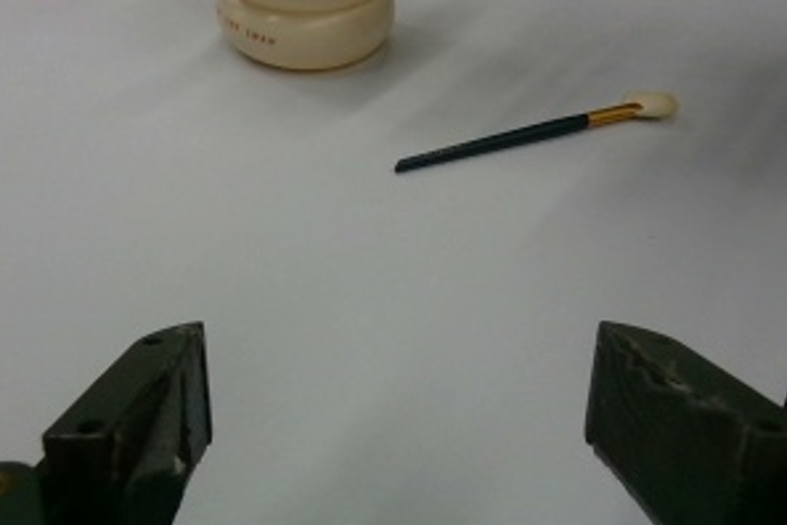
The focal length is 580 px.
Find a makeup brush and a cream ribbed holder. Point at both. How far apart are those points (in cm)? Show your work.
Makeup brush: pixel (645, 104), depth ≈ 30.0 cm
Cream ribbed holder: pixel (298, 33), depth ≈ 29.8 cm
Gap across the image ≈ 18.5 cm
Depth gap = 30.0 − 29.8 = 0.2 cm
Distance = √(gap across the image² + depth gap²) = √(18.5² + 0.2²) = 18.5 cm
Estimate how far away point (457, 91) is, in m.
0.319
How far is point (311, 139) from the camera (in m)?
0.284
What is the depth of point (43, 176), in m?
0.255
